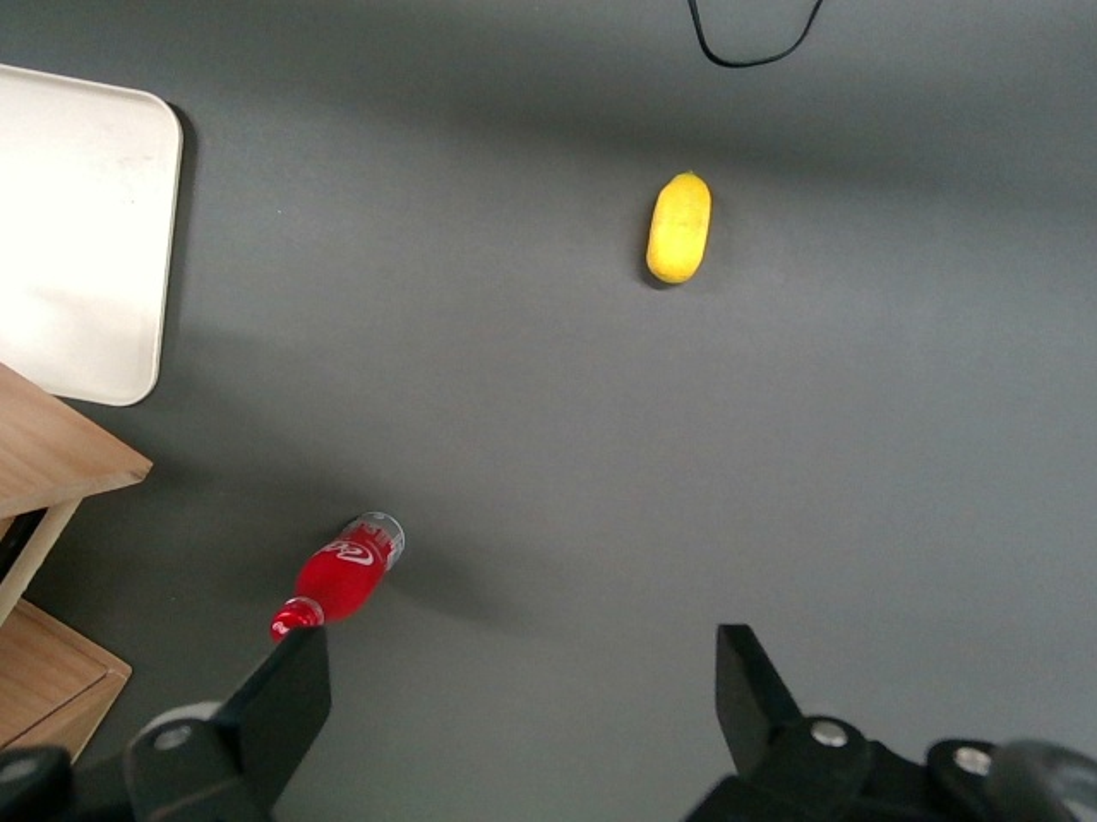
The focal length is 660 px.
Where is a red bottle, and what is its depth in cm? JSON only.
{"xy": [345, 572], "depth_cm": 48.1}
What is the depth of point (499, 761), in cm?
63.0
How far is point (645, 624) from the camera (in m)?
0.612
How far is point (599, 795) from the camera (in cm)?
63.5
